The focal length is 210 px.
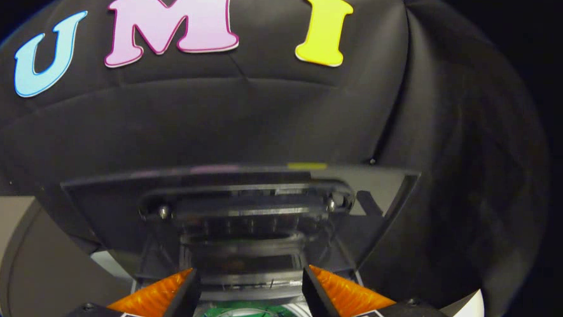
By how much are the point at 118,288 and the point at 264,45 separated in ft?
2.190

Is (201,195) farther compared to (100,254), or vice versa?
(100,254)

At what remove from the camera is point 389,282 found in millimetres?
677

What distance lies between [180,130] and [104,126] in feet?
0.809

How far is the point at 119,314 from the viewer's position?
0.142 ft

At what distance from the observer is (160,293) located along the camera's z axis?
0.081 metres

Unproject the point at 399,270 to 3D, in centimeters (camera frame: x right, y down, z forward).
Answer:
(52.1, 49.8, 64.6)

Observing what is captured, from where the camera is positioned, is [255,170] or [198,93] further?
[198,93]

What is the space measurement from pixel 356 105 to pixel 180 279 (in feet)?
2.336

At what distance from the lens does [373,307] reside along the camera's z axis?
72 mm

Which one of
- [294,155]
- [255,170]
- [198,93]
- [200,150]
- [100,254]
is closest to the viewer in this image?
[255,170]

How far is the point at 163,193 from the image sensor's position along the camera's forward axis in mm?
138

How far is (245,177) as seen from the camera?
0.479 feet

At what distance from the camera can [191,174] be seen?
0.135 m

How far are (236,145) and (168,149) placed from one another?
210mm

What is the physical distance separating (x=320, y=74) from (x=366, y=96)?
19.7 centimetres

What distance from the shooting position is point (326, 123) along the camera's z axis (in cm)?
67.2

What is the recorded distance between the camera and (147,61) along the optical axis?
397 millimetres

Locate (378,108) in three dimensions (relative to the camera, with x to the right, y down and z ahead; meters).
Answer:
(0.357, -0.220, 0.692)

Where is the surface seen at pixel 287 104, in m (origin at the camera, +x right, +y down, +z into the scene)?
(0.022, -0.184, 0.596)

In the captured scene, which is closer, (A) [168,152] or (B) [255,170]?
(B) [255,170]

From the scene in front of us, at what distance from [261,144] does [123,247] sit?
52.8cm

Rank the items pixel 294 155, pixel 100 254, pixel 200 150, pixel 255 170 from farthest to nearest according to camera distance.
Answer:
1. pixel 100 254
2. pixel 294 155
3. pixel 200 150
4. pixel 255 170
